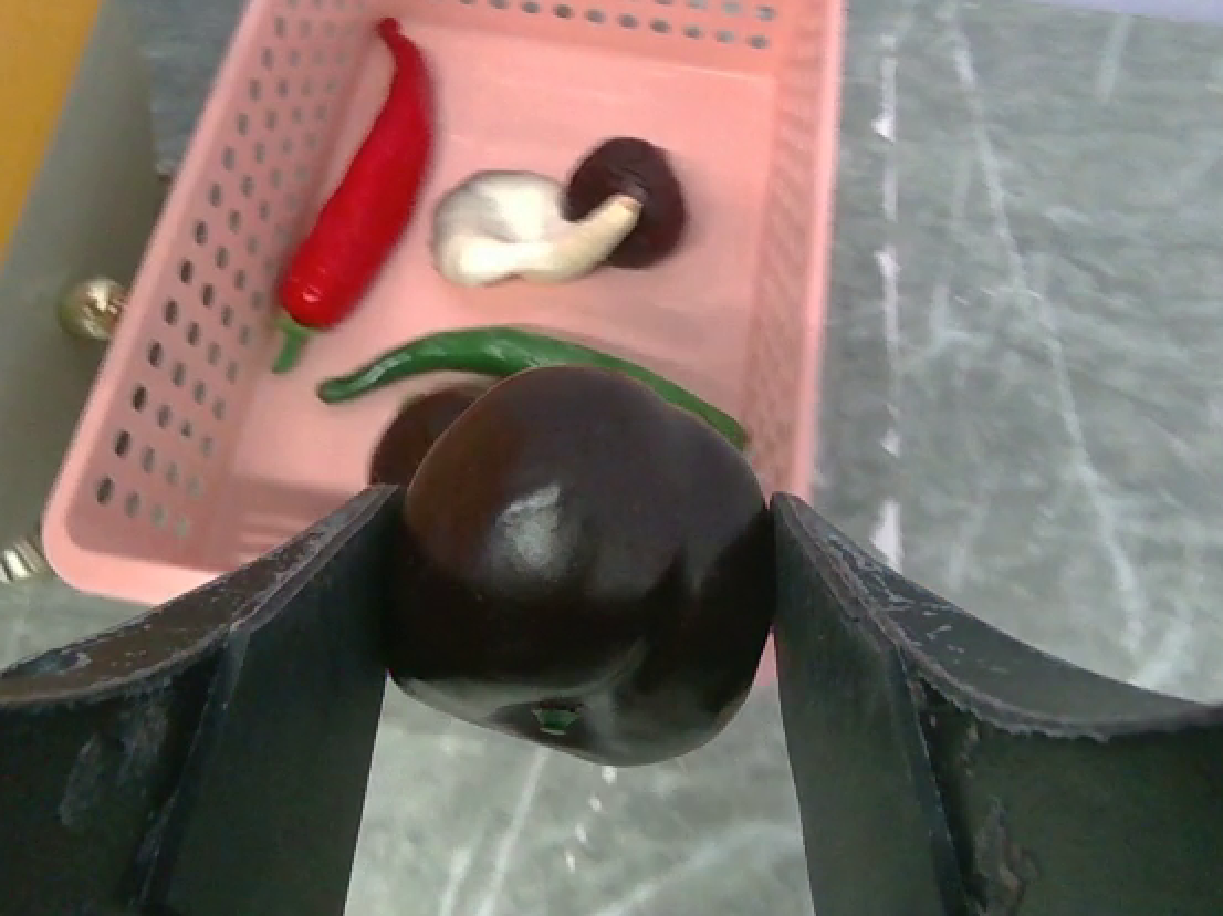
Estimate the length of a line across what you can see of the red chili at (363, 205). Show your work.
Actual size ≈ 3.0 cm
Opposite edges: (333, 194), (407, 222)
Size in the image = √((407 - 333)² + (222 - 194)²) = 79 px
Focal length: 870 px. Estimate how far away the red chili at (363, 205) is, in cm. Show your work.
Depth = focal length · actual size / size in the image = 870 · 3.0 / 79 = 33.0 cm
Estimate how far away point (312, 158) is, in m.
0.354
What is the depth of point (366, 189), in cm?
34.2
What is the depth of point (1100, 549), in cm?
33.4
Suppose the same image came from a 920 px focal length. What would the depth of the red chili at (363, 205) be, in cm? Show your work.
Depth = focal length · actual size / size in the image = 920 · 3.0 / 79 = 34.9 cm
